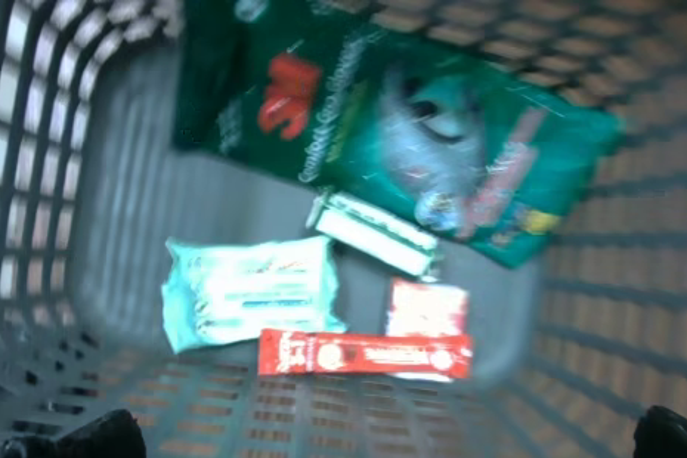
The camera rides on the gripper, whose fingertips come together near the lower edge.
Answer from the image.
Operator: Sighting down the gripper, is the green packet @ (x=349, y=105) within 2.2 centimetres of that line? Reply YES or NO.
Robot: NO
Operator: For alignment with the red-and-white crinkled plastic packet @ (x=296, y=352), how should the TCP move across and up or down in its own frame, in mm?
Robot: left by 70 millimetres and down by 140 millimetres
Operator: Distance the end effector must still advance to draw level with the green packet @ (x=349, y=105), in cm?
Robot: 29.1 centimetres
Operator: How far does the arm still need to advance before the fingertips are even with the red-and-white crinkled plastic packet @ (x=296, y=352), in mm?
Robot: 219 millimetres
